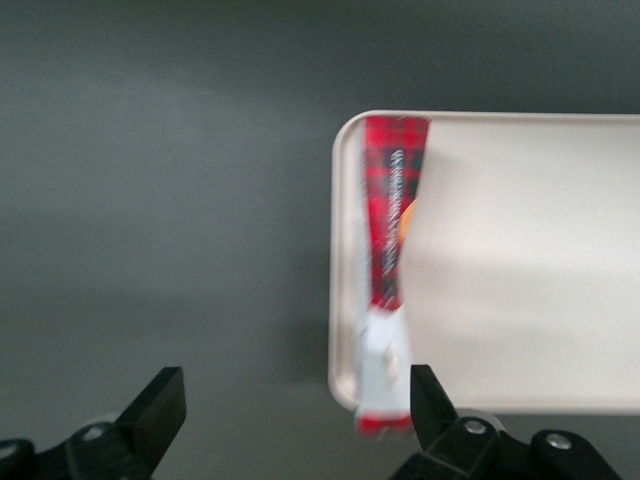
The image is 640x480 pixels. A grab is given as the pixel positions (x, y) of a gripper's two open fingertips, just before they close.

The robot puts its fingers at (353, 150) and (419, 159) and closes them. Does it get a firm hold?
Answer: No

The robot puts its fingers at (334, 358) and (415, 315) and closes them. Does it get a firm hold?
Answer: Yes

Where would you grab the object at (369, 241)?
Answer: [[345, 272], [409, 276]]

